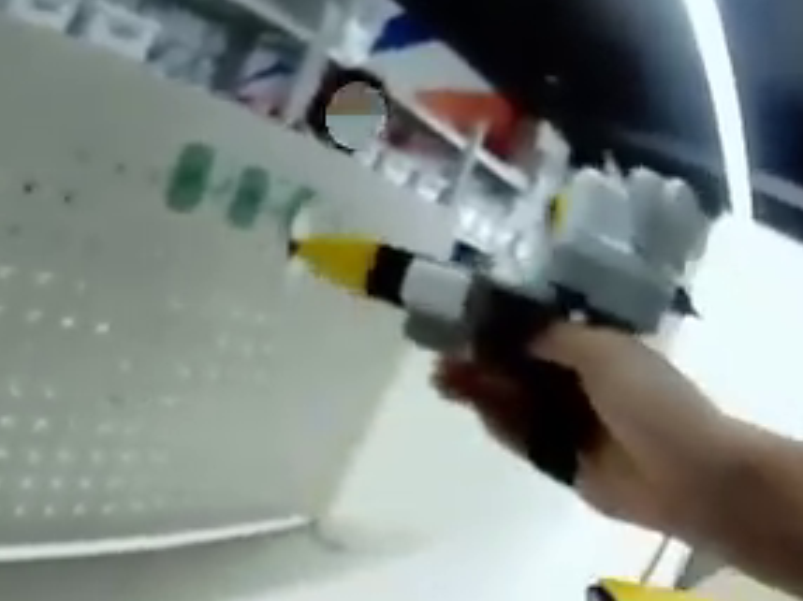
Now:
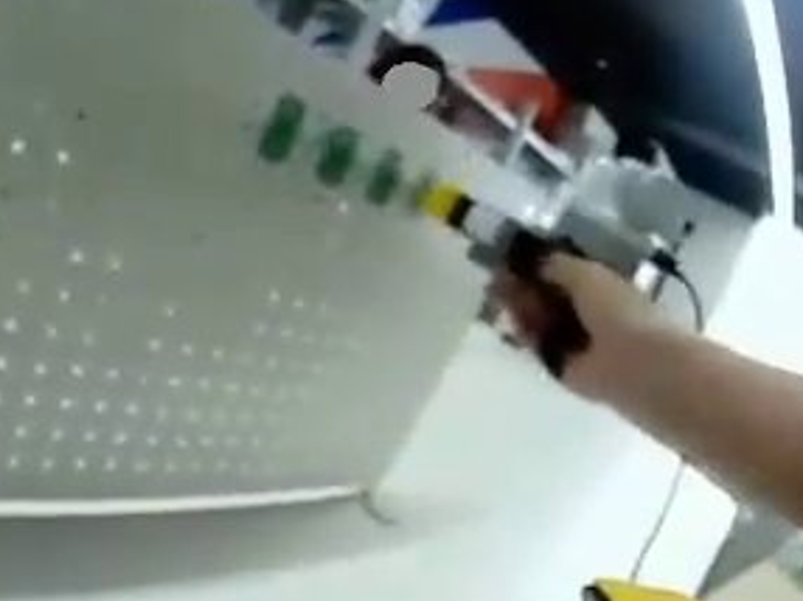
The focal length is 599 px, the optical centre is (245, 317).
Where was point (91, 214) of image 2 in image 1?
[14, 270]
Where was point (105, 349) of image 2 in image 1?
[34, 399]
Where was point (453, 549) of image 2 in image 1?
[408, 572]
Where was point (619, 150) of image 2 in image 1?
[573, 162]
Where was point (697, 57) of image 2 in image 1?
[644, 64]
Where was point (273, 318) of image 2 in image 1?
[203, 360]
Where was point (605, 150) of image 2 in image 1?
[558, 163]
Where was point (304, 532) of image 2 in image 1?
[254, 565]
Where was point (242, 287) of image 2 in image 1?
[169, 332]
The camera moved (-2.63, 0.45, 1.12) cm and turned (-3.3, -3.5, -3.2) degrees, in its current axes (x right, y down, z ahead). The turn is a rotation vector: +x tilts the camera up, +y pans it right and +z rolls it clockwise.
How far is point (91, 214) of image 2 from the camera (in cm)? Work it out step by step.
Same point in image 1: (14, 270)
Lens distortion: too large to triangulate
Estimated depth ~ 32.7 cm
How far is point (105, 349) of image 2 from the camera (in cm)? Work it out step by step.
Same point in image 1: (34, 399)
Lens distortion: too large to triangulate
Estimated depth ~ 37.6 cm
